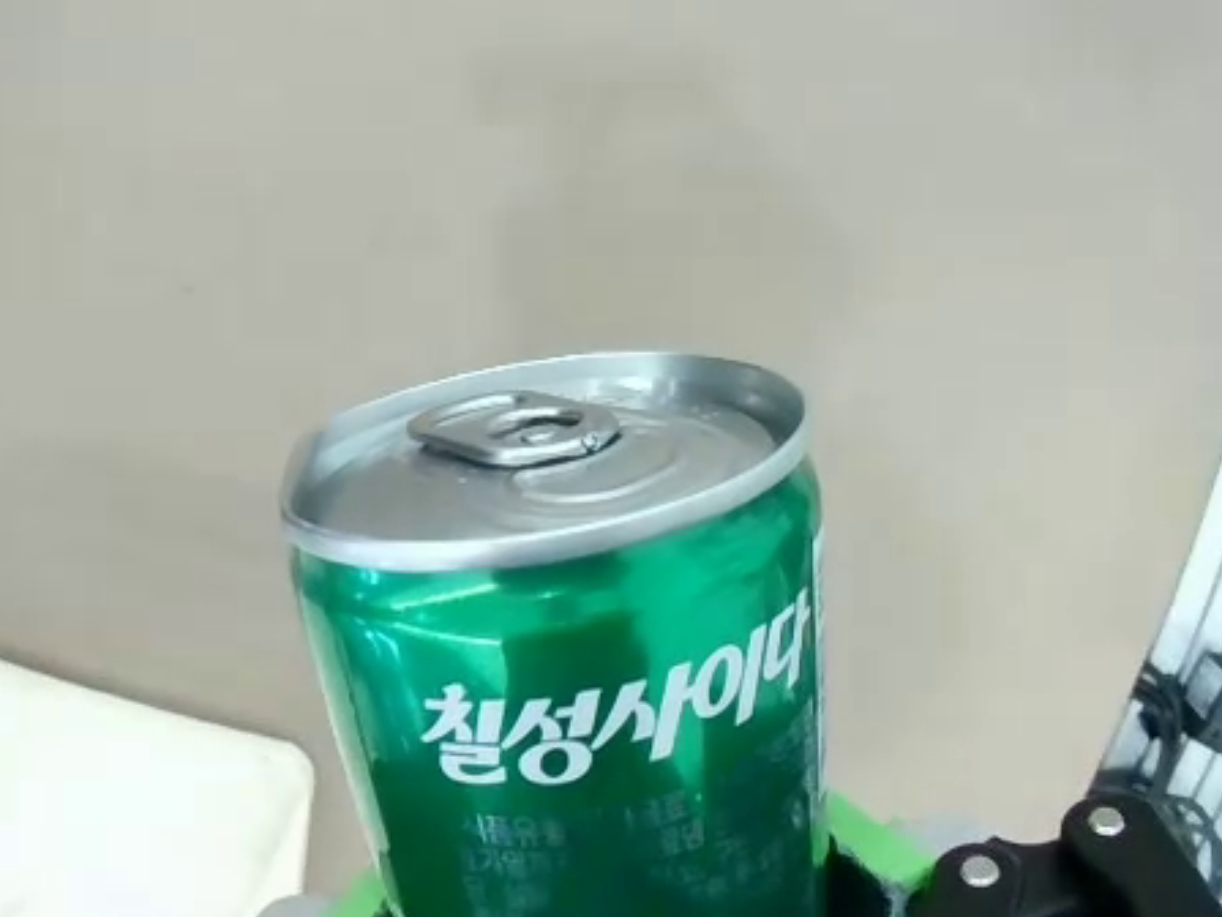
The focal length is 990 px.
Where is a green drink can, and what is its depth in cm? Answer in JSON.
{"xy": [557, 558], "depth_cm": 8.4}
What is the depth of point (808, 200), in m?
0.333
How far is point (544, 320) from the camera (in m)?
0.351
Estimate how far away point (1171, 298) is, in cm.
33.1
